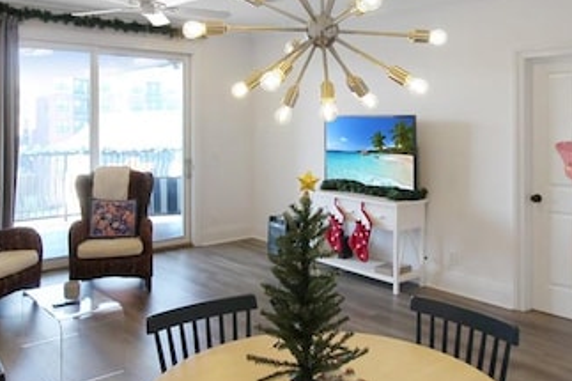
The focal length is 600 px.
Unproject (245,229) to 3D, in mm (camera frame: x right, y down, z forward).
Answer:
(-539, 520, 7854)

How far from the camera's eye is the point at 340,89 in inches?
253

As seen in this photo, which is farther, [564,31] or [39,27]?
[39,27]

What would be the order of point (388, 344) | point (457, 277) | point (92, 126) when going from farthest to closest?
point (92, 126) → point (457, 277) → point (388, 344)

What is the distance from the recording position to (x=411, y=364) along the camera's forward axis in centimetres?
199

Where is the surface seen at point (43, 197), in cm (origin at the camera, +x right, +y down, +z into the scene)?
(-257, 8, 630)

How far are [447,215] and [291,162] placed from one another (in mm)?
2322

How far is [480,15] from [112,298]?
3959 millimetres

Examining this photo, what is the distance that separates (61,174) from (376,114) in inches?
133

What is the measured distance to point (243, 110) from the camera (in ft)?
25.4

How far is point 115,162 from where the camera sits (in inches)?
265

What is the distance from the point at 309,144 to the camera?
6944 mm

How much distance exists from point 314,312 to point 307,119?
17.7ft

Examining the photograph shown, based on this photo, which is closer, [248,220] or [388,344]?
[388,344]

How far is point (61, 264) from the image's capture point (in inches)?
246

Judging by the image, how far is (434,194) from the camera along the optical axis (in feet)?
18.2

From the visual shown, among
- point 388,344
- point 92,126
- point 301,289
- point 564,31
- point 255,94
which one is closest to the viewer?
point 301,289

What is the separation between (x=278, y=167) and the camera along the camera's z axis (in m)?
7.42

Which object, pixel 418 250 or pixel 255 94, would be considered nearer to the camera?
pixel 418 250

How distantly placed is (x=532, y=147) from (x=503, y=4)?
1.18 metres

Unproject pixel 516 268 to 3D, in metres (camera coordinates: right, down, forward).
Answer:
(1.89, 0.65, 4.91)

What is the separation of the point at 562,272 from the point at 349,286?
185 centimetres

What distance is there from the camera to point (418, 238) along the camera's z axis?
5.69 m
